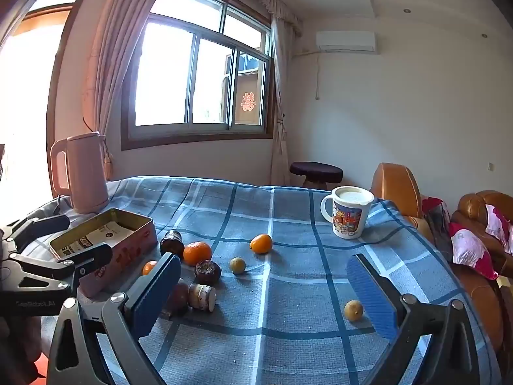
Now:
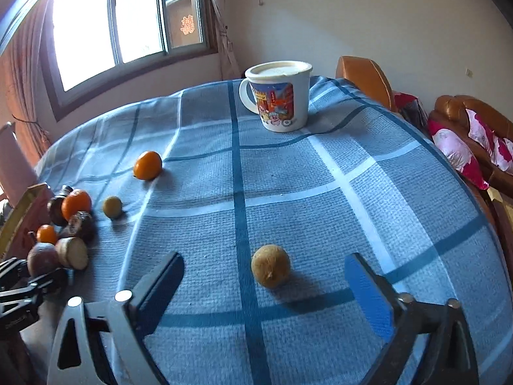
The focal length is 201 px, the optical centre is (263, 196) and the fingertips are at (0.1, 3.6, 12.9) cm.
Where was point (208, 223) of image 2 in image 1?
[313, 289]
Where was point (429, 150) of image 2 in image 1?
[435, 257]
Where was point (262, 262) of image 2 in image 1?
[352, 307]
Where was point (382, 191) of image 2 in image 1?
[406, 279]
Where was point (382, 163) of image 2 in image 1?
[407, 264]
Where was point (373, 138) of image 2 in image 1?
[404, 249]
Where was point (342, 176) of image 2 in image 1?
[385, 271]
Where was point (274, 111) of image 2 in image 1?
[346, 225]
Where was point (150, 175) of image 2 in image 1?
[263, 251]
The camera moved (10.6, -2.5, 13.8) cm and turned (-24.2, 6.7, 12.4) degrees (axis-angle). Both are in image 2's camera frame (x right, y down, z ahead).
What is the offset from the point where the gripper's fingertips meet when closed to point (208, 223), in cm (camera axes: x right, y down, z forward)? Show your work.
Same point in image 1: (313, 289)
Lens distortion: too large to triangulate
Depth ≈ 17.5 cm
Right of the camera = (x - centre x) × depth / focal length = (208 - 263) × 17.5 / 201 = -4.8 cm
Down from the camera = (y - centre y) × depth / focal length = (223 - 196) × 17.5 / 201 = 2.4 cm
From the fingertips = (right, down, depth) - fingertips = (-4.8, 2.4, 17.5) - (0.1, 3.6, 12.9) = (-4.9, -1.2, 4.6) cm
If I closed now, would that point be between the fingertips? no
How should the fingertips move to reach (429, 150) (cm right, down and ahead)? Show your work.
Same point in image 1: (435, 257)
Lens distortion: too large to triangulate
Depth ≈ 14.4 cm
Right of the camera ≈ 16.4 cm
Down from the camera ≈ -4.5 cm
From the fingertips = (right, down, depth) - fingertips = (16.4, -4.5, 14.4) - (0.1, 3.6, 12.9) = (16.3, -8.1, 1.5) cm
If I closed now, would that point be between the fingertips? no
